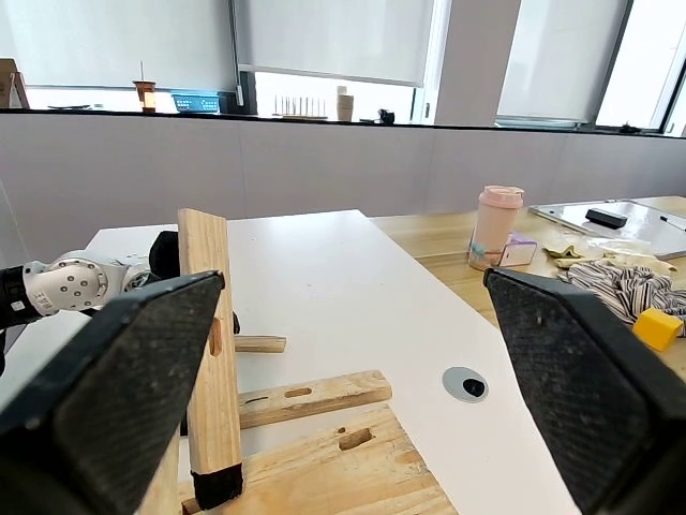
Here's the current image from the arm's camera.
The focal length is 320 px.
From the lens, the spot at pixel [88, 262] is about 13.9 inches away.
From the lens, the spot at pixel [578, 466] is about 2.5 inches away.
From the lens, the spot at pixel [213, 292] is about 3.8 inches away.
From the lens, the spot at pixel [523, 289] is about 3.1 inches away.
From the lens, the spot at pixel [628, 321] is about 23.6 inches away.
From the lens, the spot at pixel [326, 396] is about 15.1 inches away.
